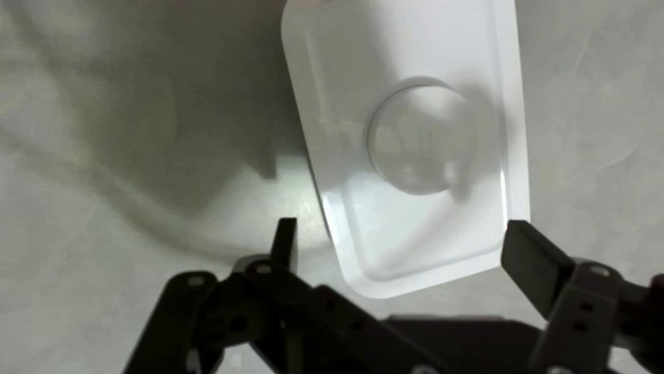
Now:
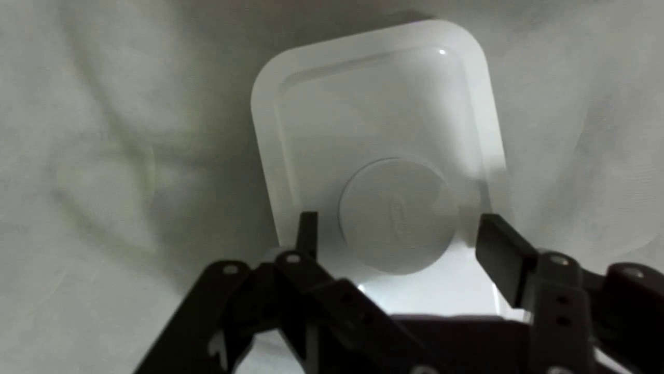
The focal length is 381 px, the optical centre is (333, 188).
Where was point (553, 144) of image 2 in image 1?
[558, 67]
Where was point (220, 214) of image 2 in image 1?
[245, 146]
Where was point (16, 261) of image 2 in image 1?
[40, 202]
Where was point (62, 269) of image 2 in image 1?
[90, 208]
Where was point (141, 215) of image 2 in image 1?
[165, 151]
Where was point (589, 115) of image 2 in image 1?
[591, 38]
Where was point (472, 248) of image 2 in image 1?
[486, 168]
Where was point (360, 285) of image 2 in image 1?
[386, 207]
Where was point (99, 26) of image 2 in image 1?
out of view
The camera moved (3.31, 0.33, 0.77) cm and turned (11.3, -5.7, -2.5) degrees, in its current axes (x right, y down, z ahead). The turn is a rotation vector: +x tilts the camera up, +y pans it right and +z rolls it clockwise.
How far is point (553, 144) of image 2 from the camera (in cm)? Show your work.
In image 1: (558, 67)
Lens distortion: small
With the camera's turn undone = (558, 67) rotated by (-11.3, 5.7, 2.5) degrees = (605, 151)
Disparity in x = 605 − 553 = 52 px
Pixels from centre = 605 − 333 = 272 px
Depth = (focal length × move right − pixels from centre × move ahead) ÷ disparity = (381 × 3.31 − 272 × 0.77) ÷ 52 = (1261.11 − 209.44) ÷ 52 = 1051.67 ÷ 52 = 20.2 cm
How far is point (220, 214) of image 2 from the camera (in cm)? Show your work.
In image 1: (245, 146)
Lens distortion: small
With the camera's turn undone = (245, 146) rotated by (-11.3, 5.7, 2.5) degrees = (285, 219)
Disparity in x = 285 − 220 = 65 px
Pixels from centre = 285 − 333 = -48 px
Depth = (focal length × move right − pixels from centre × move ahead) ÷ disparity = (381 × 3.31 − (-48) × 0.77) ÷ 65 = (1261.11 − (-36.96)) ÷ 65 = 1298.07 ÷ 65 = 20.0 cm
